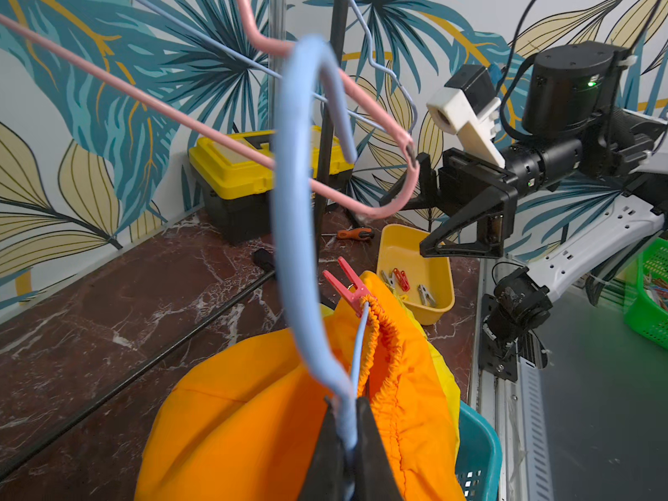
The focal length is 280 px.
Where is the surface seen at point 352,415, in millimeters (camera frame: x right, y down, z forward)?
(5, 39, 71)

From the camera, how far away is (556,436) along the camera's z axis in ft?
1.488

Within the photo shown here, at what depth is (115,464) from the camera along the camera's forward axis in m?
0.354

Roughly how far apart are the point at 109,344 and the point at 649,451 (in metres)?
0.911

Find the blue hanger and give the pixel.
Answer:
(295, 218)

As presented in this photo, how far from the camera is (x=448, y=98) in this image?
0.759 ft

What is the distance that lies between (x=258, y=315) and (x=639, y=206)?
65.9 cm

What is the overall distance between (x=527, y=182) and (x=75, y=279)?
0.727m

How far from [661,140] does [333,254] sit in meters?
0.558

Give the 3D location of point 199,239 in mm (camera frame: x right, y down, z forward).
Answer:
(-302, -24, 652)

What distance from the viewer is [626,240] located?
1.386 feet

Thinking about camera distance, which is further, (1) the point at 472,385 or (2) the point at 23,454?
(1) the point at 472,385

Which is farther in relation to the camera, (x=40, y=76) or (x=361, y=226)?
(x=361, y=226)

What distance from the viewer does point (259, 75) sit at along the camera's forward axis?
804 millimetres

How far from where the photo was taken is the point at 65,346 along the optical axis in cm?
44.3

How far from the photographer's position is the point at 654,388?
0.545 metres

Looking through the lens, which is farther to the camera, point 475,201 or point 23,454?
point 23,454

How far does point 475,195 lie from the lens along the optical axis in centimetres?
27.5
